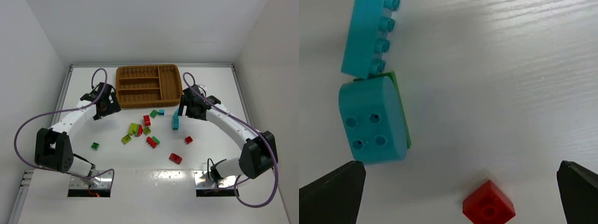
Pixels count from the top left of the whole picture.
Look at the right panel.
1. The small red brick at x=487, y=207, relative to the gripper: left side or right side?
right
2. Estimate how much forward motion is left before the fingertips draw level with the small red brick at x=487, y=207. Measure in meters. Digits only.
0.040
